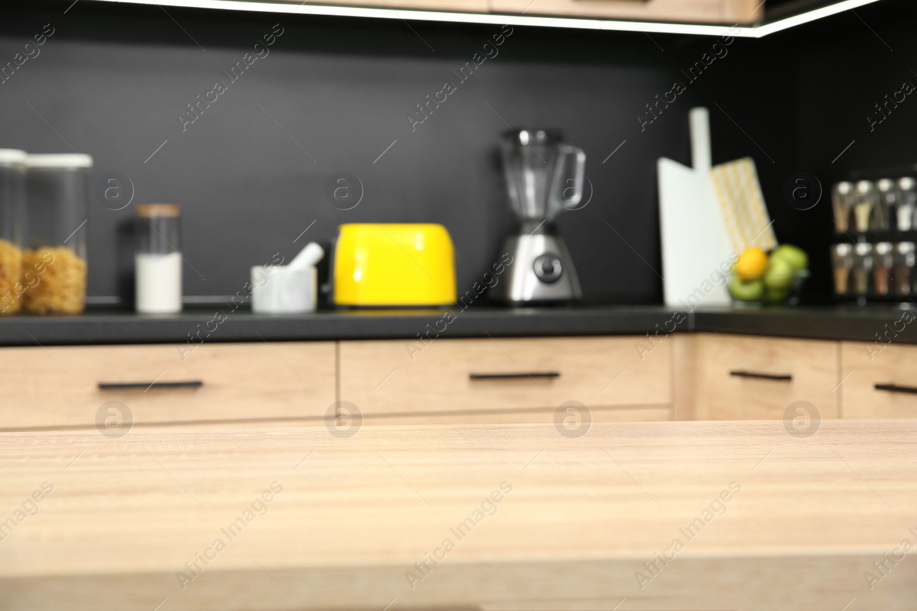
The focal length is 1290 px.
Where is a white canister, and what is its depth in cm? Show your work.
Location: (158, 260)
Endpoints: (158, 203), (158, 313)
Apparent span = 313 - 203 = 110 px
True span ≈ 23.7 cm
Distance from the camera = focal length × true span / apparent span = 1290 × 23.7 / 110 = 277.9 cm
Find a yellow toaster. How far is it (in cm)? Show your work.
Location: (394, 265)
Endpoints: (334, 264), (454, 265)
Apparent span = √((454 - 334)² + (265 - 264)²) = 120 px
True span ≈ 25.9 cm
Distance from the camera = focal length × true span / apparent span = 1290 × 25.9 / 120 = 278.4 cm
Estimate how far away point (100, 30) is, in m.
2.938
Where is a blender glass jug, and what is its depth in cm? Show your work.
Location: (542, 173)
Endpoints: (530, 129), (553, 219)
Apparent span = √((553 - 530)² + (219 - 129)²) = 93 px
True span ≈ 21.9 cm
Distance from the camera = focal length × true span / apparent span = 1290 × 21.9 / 93 = 303.8 cm
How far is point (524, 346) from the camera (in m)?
2.605
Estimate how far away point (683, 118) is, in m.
3.277
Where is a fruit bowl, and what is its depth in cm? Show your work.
Location: (768, 276)
Endpoints: (729, 290), (808, 264)
Apparent span = √((808 - 729)² + (290 - 264)²) = 83 px
True span ≈ 18.9 cm
Distance from the camera = focal length × true span / apparent span = 1290 × 18.9 / 83 = 293.7 cm
